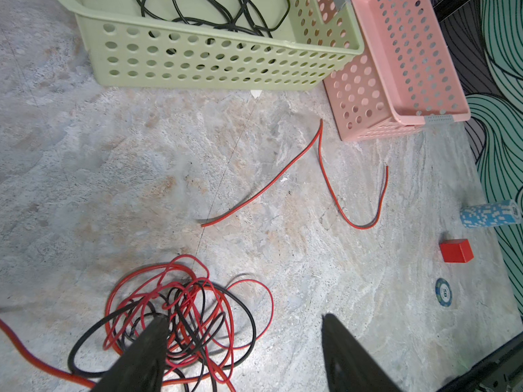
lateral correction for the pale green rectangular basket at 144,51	Left.
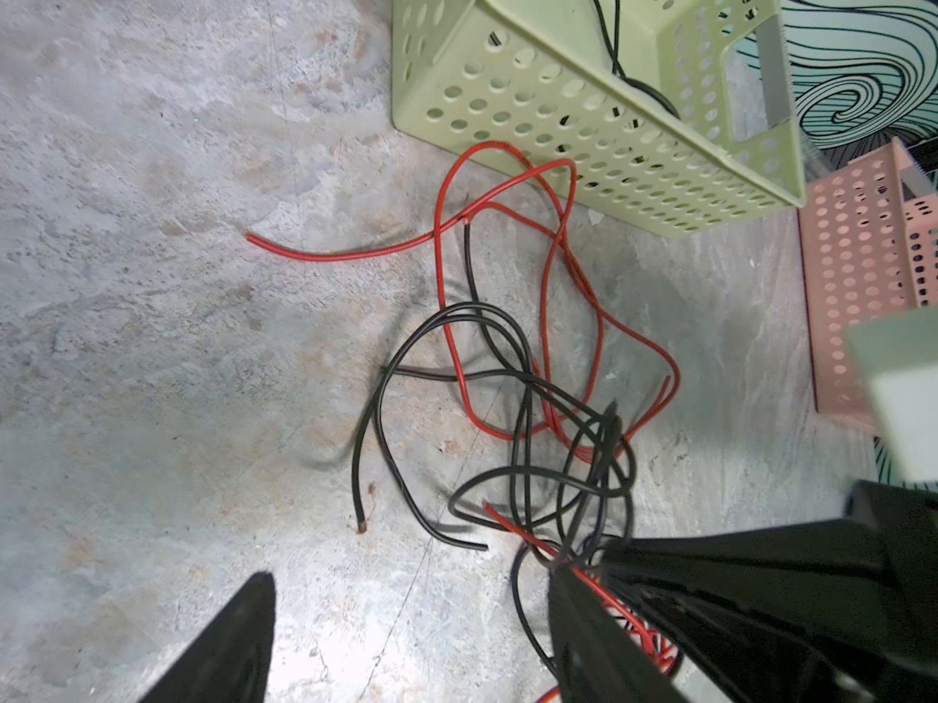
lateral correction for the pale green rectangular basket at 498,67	Right.
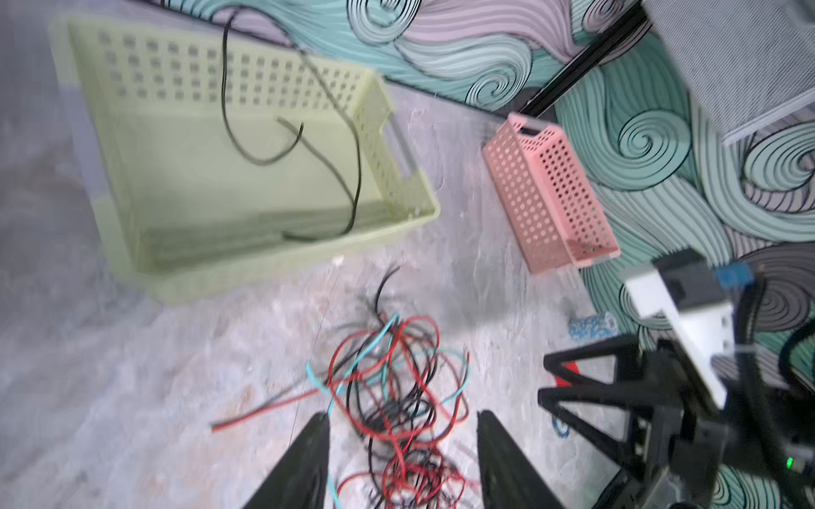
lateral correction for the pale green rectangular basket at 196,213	Left.
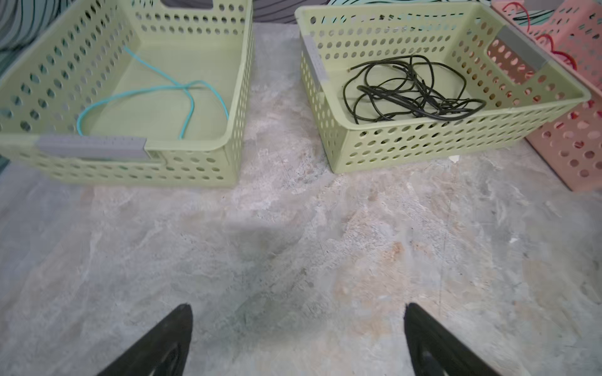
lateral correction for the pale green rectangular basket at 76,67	Left.
